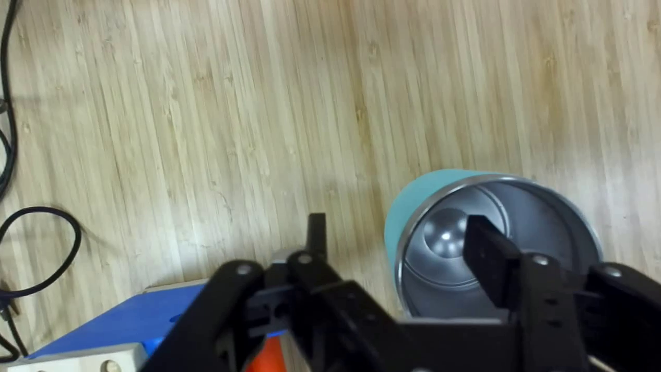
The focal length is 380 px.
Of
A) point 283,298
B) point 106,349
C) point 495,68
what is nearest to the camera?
point 283,298

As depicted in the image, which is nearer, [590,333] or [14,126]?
[590,333]

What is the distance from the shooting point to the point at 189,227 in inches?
12.07

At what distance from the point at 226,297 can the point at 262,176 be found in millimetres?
200

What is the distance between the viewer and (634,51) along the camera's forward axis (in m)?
0.261

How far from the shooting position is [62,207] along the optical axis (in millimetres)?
319

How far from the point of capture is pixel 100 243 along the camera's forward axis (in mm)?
317

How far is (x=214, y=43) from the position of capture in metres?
0.294

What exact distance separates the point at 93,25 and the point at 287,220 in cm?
21.8

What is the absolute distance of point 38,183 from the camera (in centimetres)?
32.0

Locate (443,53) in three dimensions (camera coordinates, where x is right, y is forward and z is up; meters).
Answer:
(0.081, 0.275, 0.095)

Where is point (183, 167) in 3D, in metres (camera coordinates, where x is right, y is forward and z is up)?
(-0.117, 0.304, 0.015)

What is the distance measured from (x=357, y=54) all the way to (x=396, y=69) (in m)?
0.030

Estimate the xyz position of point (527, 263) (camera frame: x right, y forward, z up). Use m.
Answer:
(0.062, 0.120, -0.024)

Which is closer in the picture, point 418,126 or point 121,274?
point 418,126

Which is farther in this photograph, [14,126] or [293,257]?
[14,126]

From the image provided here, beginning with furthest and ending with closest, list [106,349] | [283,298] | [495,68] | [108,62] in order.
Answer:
[108,62] > [495,68] > [106,349] > [283,298]

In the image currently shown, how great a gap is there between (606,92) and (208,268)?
0.320m

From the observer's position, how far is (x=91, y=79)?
1.008 feet

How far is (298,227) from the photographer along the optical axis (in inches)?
11.66

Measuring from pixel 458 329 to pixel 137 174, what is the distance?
0.945ft

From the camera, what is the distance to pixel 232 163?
29.9 cm

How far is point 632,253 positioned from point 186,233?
330 mm
